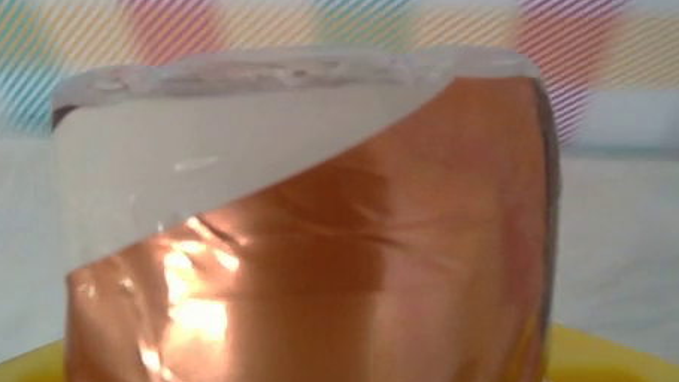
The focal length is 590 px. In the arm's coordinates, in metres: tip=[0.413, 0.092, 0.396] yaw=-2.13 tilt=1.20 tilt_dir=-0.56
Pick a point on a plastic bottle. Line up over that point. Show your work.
Plastic bottle: at (326, 263)
Going straight down, the gripper lands at: (327, 336)
Offset right in the picture ≈ 0.000 m
Offset up in the picture ≈ -0.008 m, after correcting for the viewing angle (in raw pixels, the point is above the landing spot)
Picture right, in the arm's axes = (cos(yaw), sin(yaw)) = (cos(-2.13), sin(-2.13)) = (-0.531, -0.848)
Picture up, in the arm's axes = (-sin(yaw), cos(yaw)) = (0.848, -0.531)
Move = offset right × picture right + offset up × picture up = 0.000 × (-0.531, -0.848) + (-0.008) × (0.848, -0.531) = (-0.007, 0.004) m
New position = tip + move = (0.413, 0.092) + (-0.007, 0.004) = (0.406, 0.096) m
Distance to move = √((-0.007)² + 0.004²) = 0.008 m
Lined up before the move (within 0.02 m)? 0.008 < 0.02, so yes
